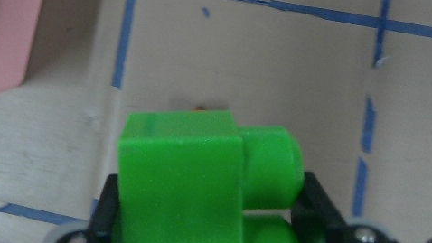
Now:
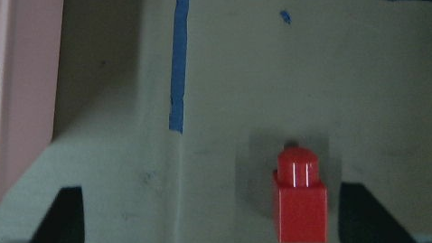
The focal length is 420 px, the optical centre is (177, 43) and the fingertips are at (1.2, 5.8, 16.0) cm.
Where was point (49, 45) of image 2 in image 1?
[30, 7]
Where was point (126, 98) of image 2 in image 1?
[82, 58]
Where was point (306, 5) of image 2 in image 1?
[221, 6]
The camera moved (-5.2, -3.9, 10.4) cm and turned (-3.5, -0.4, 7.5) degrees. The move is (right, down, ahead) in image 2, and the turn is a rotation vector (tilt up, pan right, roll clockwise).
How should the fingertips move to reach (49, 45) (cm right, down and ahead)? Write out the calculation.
Same point in image 1: (30, 7)
Lens distortion: small
With the camera's turn undone = (30, 7) rotated by (3.5, 0.4, -7.5) degrees = (27, 1)
Shift in y = 1 − 45 = -44 px
Pixels from centre = 1 − 43 = -42 px
Depth = (focal length × move down − pixels from centre × move ahead) / shift = (420 × (-3.9) − (-42) × 10.4) / (-44) = (-1638 − (-436.8)) / (-44) = -1201.2 / (-44) = 27.3 cm
Right of the camera = (x − centre x) × depth / focal length = (49 − 177) × 27.3 / 420 = -8.3 cm
Down from the camera = (y − centre y) × depth / focal length = (45 − 43) × 27.3 / 420 = 0.1 cm
From the fingertips = (right, down, depth) − fingertips = (-8.3, 0.1, 27.3) − (1.2, 5.8, 16.0) = (-9.5, -5.7, 11.3) cm
Between the fingers? no
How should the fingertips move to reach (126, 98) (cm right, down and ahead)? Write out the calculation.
Same point in image 1: (82, 58)
Lens distortion: small
With the camera's turn undone = (82, 58) rotated by (3.5, 0.4, -7.5) degrees = (86, 44)
Shift in y = 44 − 98 = -54 px
Pixels from centre = 44 − 43 = 1 px
Depth = (focal length × move down − pixels from centre × move ahead) / shift = (420 × (-3.9) − 1 × 10.4) / (-54) = (-1638 − 10.4) / (-54) = -1648.4 / (-54) = 30.5 cm
Right of the camera = (x − centre x) × depth / focal length = (126 − 177) × 30.5 / 420 = -3.7 cm
Down from the camera = (y − centre y) × depth / focal length = (98 − 43) × 30.5 / 420 = 4.0 cm
From the fingertips = (right, down, depth) − fingertips = (-3.7, 4.0, 30.5) − (1.2, 5.8, 16.0) = (-4.9, -1.8, 14.5) cm
Between the fingers? no
